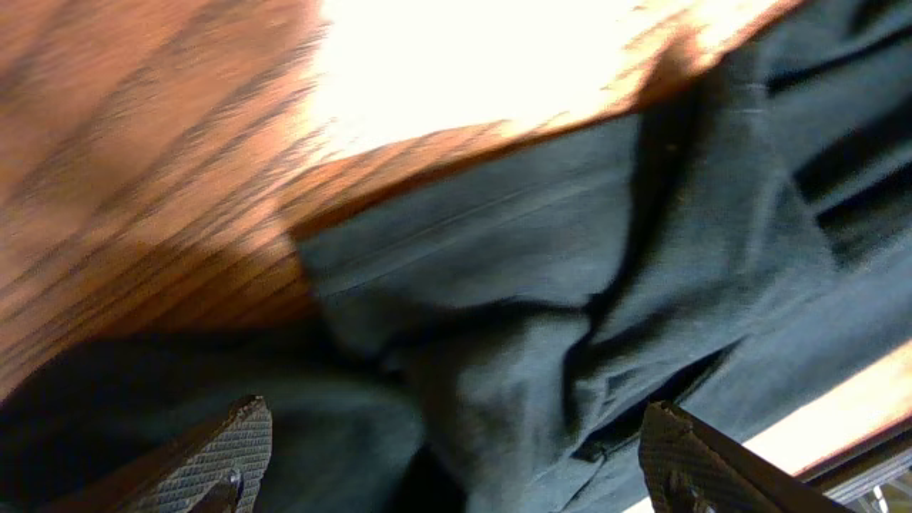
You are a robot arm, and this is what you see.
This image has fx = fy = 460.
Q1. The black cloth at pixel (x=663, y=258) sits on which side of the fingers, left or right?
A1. Right!

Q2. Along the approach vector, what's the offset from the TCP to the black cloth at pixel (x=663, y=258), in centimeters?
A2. 4.5 centimeters or so.

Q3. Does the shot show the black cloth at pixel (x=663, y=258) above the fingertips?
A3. Yes.

